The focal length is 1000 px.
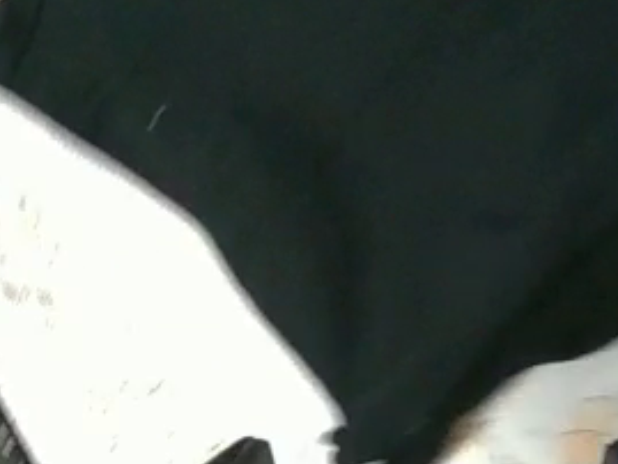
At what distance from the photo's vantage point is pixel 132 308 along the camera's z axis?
12.20 inches

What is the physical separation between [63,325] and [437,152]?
13.3cm

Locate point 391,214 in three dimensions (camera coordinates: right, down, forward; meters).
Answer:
(0.023, -0.004, 0.268)

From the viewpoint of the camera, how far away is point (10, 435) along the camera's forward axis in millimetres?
322

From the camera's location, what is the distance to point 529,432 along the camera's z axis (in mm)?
248

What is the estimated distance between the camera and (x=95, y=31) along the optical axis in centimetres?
32.6

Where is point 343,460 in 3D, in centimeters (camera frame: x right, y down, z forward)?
(1.0, 6.2, 26.8)

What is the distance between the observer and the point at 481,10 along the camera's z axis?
0.877ft

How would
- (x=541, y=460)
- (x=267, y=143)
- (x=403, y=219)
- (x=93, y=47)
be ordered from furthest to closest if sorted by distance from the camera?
(x=93, y=47) → (x=267, y=143) → (x=403, y=219) → (x=541, y=460)

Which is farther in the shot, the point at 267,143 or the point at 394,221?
the point at 267,143

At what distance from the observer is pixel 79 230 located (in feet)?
1.062

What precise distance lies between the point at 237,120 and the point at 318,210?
0.134ft

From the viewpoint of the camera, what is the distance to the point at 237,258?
0.953 ft

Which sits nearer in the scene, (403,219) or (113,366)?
(403,219)

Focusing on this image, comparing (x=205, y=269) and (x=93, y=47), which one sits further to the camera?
(x=93, y=47)

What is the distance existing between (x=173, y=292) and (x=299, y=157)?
58 millimetres

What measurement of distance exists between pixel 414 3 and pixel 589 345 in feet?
0.344

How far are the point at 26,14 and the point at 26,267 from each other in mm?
80

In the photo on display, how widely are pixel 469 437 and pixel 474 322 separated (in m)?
0.031

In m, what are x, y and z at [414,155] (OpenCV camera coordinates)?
(0.029, -0.020, 0.268)

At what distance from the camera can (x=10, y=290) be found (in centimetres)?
33.2

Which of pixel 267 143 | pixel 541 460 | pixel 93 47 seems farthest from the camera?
pixel 93 47

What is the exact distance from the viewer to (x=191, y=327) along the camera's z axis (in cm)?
29.9
